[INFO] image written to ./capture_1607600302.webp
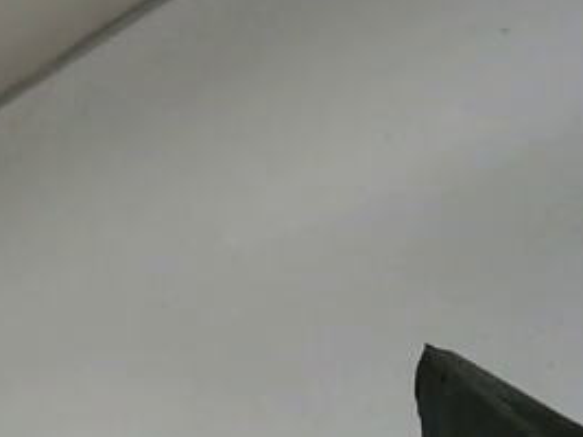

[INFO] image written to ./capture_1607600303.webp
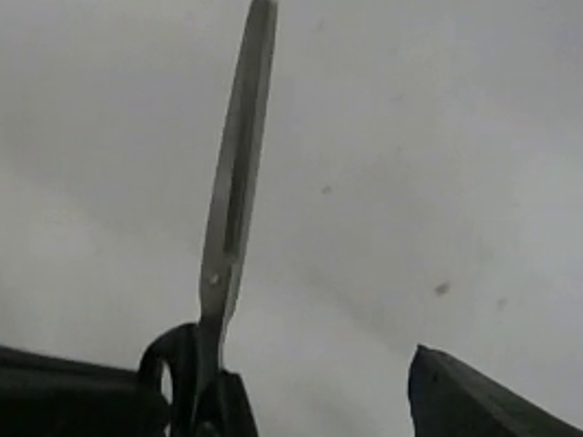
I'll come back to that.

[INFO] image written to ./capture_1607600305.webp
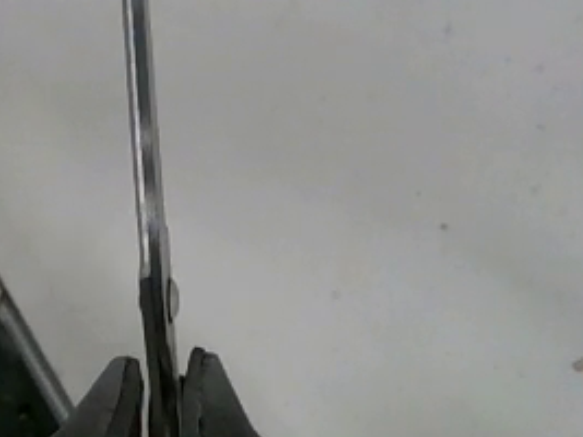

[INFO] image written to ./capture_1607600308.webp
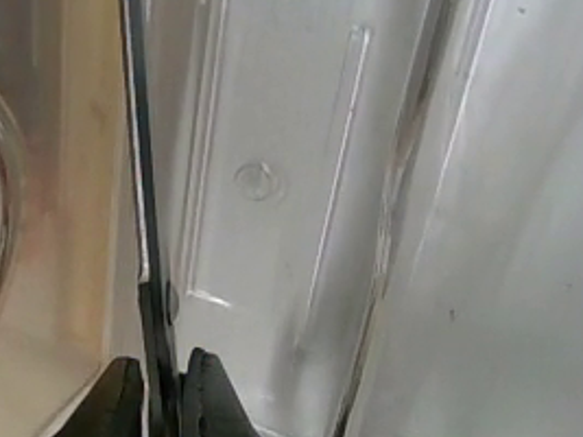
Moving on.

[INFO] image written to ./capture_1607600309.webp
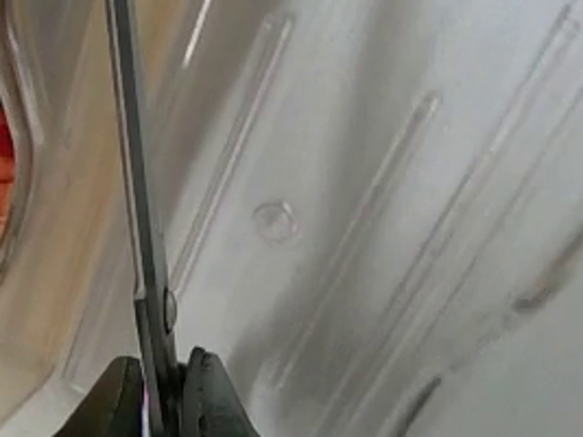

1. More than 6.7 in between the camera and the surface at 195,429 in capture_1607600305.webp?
no
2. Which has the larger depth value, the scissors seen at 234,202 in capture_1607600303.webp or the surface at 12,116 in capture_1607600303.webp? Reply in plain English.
Given the scissors seen at 234,202 in capture_1607600303.webp and the surface at 12,116 in capture_1607600303.webp, the farther one from the lens is the surface at 12,116 in capture_1607600303.webp.
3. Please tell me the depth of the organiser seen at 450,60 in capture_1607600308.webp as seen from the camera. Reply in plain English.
Looking through the camera, the organiser seen at 450,60 in capture_1607600308.webp is about 6.5 in away.
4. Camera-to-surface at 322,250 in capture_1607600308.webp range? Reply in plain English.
Measured from the camera, the surface at 322,250 in capture_1607600308.webp is 7.6 in away.
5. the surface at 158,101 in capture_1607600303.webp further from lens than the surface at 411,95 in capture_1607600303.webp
yes
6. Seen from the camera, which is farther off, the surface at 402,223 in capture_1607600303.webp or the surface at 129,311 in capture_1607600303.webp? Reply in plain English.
Of the two, the surface at 402,223 in capture_1607600303.webp and the surface at 129,311 in capture_1607600303.webp, the farther is the surface at 129,311 in capture_1607600303.webp.
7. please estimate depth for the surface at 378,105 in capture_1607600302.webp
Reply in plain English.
In camera coordinates, the surface at 378,105 in capture_1607600302.webp has a depth of 21.3 in.
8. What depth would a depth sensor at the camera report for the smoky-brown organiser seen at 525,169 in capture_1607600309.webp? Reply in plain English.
The estimated depth of the smoky-brown organiser seen at 525,169 in capture_1607600309.webp from the camera is 6.3 in.
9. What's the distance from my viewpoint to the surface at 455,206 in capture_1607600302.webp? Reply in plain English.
Seen from the camera, the surface at 455,206 in capture_1607600302.webp lies at a depth of 18.9 in.
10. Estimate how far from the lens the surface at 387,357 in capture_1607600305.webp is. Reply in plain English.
Looking through the camera, the surface at 387,357 in capture_1607600305.webp is about 12.8 in away.
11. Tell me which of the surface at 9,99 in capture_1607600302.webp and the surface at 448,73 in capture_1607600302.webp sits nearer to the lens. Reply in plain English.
Between the surface at 9,99 in capture_1607600302.webp and the surface at 448,73 in capture_1607600302.webp, the one closer to the camera is the surface at 448,73 in capture_1607600302.webp.
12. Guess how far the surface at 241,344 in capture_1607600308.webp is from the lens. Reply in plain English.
The surface at 241,344 in capture_1607600308.webp sits 8.4 in from the camera.
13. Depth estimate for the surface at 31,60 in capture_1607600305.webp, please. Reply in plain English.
From where the picture was taken, the surface at 31,60 in capture_1607600305.webp is about 23.0 in away.
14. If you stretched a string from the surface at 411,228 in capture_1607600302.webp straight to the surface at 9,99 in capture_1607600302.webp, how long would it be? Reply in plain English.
In the real scene, the surface at 411,228 in capture_1607600302.webp and the surface at 9,99 in capture_1607600302.webp are separated by 21.4 in, point to point.
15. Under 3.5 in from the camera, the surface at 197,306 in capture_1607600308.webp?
no
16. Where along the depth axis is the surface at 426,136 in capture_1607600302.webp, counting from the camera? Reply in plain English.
Relative to the camera, the surface at 426,136 in capture_1607600302.webp sits at a depth of 20.1 in.
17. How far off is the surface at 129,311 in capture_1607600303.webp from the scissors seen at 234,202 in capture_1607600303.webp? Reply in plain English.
From the scissors seen at 234,202 in capture_1607600303.webp to the surface at 129,311 in capture_1607600303.webp it is 9.0 in.
